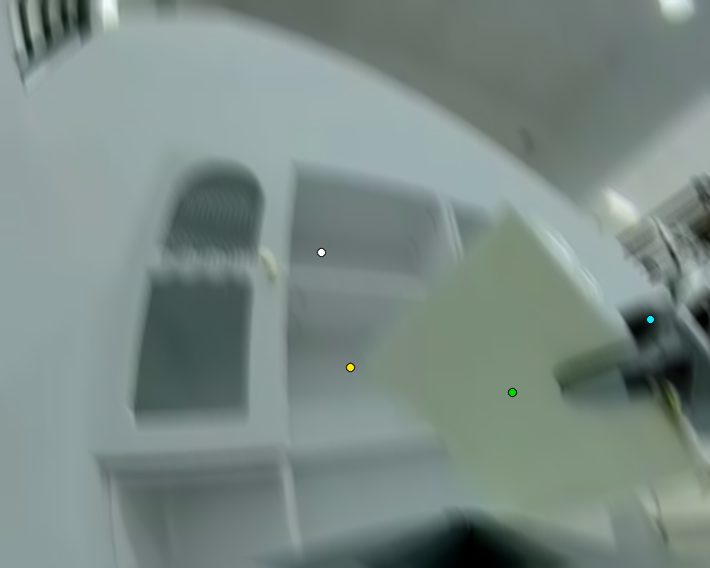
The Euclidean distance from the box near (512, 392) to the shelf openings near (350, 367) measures fifty-six centimetres.
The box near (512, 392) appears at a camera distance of twenty-six centimetres.
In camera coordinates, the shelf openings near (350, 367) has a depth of seventy-eight centimetres.
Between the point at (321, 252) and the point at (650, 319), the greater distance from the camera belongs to the point at (321, 252).
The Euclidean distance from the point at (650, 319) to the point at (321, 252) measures eighty-two centimetres.
